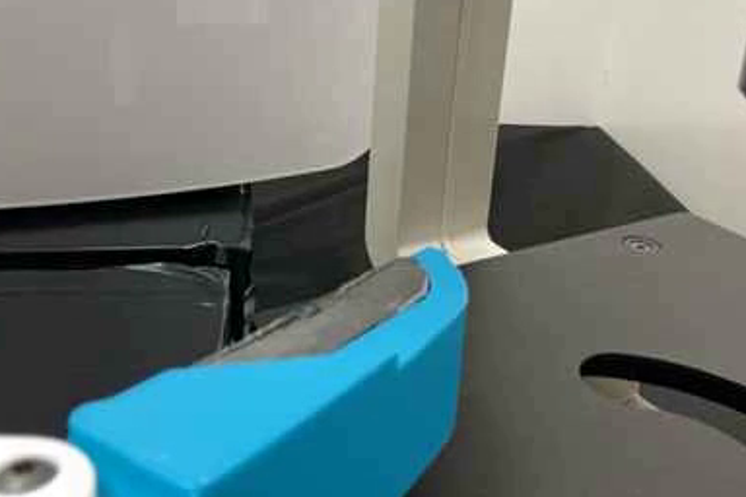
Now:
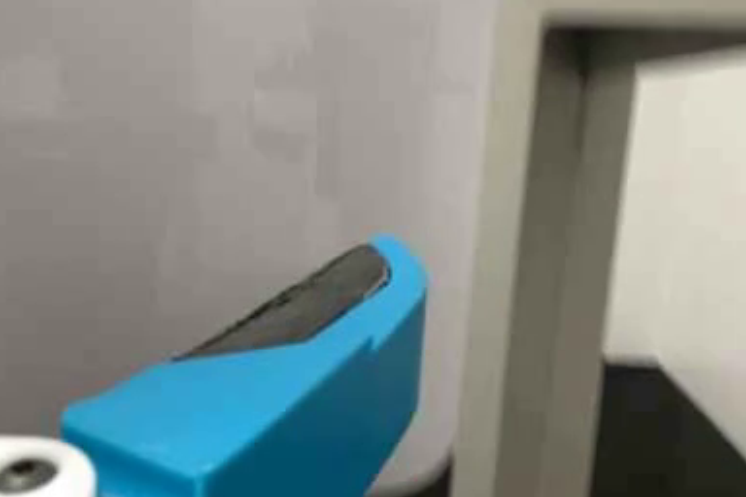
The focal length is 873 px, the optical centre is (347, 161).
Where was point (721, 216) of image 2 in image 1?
out of view
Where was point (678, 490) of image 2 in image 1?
[608, 220]
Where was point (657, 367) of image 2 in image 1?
[597, 127]
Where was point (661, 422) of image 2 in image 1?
[597, 170]
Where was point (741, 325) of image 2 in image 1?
[677, 77]
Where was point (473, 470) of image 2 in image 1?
[389, 112]
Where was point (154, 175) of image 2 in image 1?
out of view
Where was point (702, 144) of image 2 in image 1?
out of view
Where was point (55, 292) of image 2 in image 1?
out of view
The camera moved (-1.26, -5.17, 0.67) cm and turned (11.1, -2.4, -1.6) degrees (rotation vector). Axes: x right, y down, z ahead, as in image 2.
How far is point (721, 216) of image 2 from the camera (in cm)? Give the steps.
Same point in image 1: out of view, so can't triangulate
Estimated depth: about 72.9 cm
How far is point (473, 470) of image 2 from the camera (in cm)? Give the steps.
Same point in image 1: (389, 112)
Lens distortion: small
Without the rotation = (389, 112) rotated by (-11.1, 2.4, 1.6) degrees = (425, 284)
Shift in y = 284 - 470 = -186 px
Pixels from centre = 284 - 161 = 123 px
Depth = (focal length * move down - pixels from centre * move ahead) / shift = (873 * (-5.17) - 123 * 0.67) / (-186) = (-4513.41 - 82.41) / (-186) = -4595.82 / (-186) = 24.7 cm
